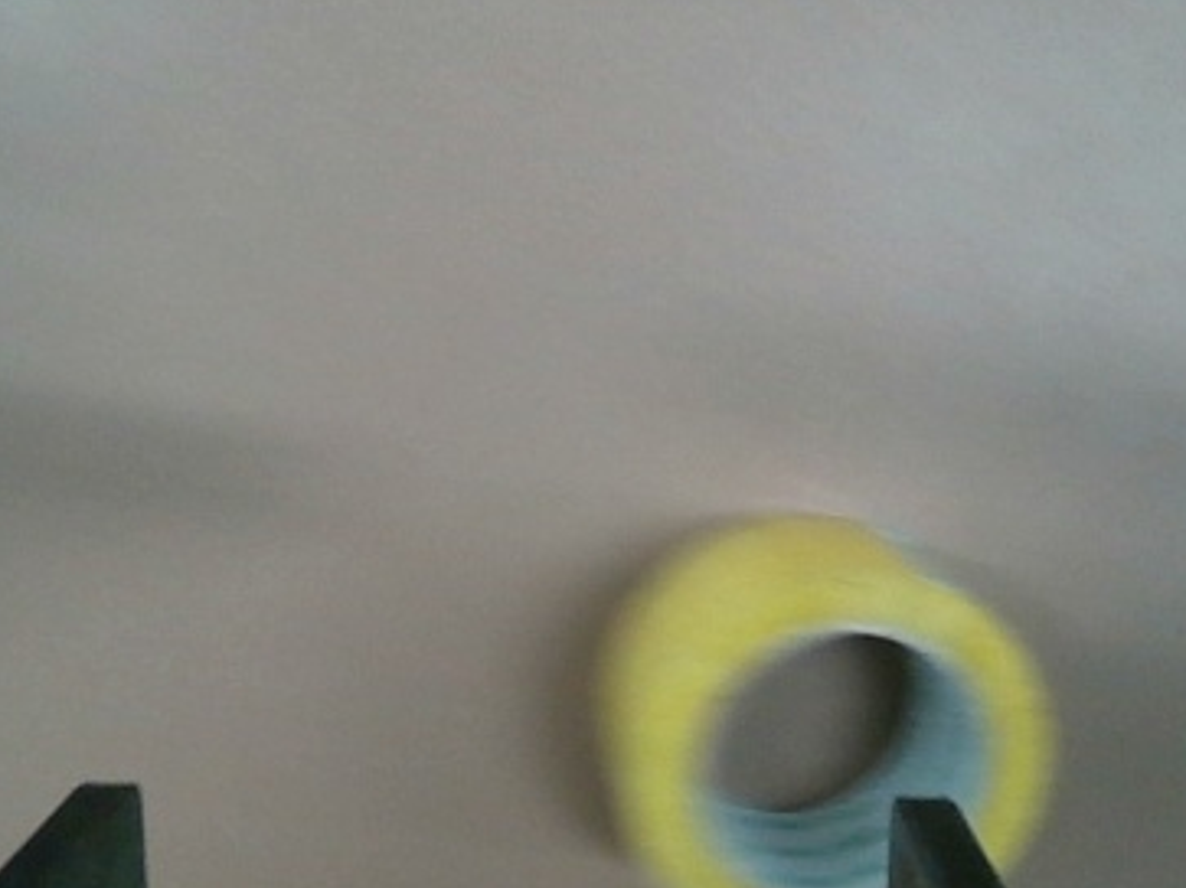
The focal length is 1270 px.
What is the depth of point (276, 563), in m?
0.346
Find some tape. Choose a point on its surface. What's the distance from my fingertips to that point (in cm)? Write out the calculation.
Where the fingertips would meet: at (518, 864), depth ~ 16.4 cm
Tape: at (789, 886), depth ~ 34.4 cm
Ahead = object depth - fingertip depth = 34.4 - 16.4 = 18.0 cm
Right of the fingertips ~ 6.2 cm
Down from the fingertips ~ 7.4 cm
Total distance = sqrt(ahead**2 + right**2 + down**2) = sqrt(18.0**2 + 6.2**2 + 7.4**2) = 20.4 cm
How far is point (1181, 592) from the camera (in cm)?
37.7
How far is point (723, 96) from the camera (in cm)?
33.7
